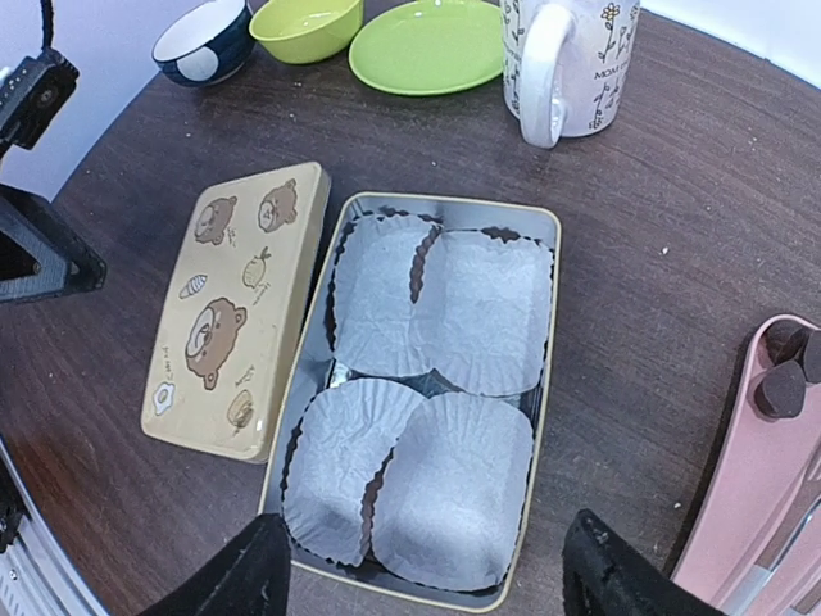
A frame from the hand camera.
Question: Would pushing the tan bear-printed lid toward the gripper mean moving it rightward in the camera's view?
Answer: yes

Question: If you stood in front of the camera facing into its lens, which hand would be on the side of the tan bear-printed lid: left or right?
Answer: right

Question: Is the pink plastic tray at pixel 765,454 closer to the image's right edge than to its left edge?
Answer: yes

